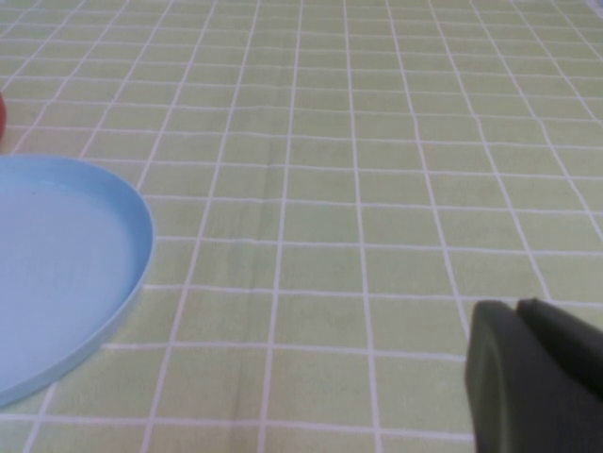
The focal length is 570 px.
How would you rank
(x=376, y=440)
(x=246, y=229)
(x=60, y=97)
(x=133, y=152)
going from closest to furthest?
(x=376, y=440)
(x=246, y=229)
(x=133, y=152)
(x=60, y=97)

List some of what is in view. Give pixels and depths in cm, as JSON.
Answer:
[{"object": "blue plate", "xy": [57, 265], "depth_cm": 32.9}]

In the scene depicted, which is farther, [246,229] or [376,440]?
[246,229]

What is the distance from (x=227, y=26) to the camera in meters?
0.619

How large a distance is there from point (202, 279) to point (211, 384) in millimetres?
72

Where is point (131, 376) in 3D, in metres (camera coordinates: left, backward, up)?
(0.081, -0.276, -0.066)

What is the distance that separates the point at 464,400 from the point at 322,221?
14.6 centimetres

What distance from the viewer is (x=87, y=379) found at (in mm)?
274

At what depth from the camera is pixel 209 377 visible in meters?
0.276

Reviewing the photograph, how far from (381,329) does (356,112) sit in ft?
0.775

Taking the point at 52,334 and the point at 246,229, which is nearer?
the point at 52,334

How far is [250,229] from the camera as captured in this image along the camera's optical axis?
0.361m

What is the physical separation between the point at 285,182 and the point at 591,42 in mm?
407

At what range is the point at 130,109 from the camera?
476mm

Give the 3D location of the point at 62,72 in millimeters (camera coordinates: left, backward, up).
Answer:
(217, -528, 153)

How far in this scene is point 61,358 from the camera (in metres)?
0.268

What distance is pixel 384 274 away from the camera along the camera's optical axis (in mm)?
333

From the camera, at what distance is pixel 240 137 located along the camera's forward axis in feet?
1.464
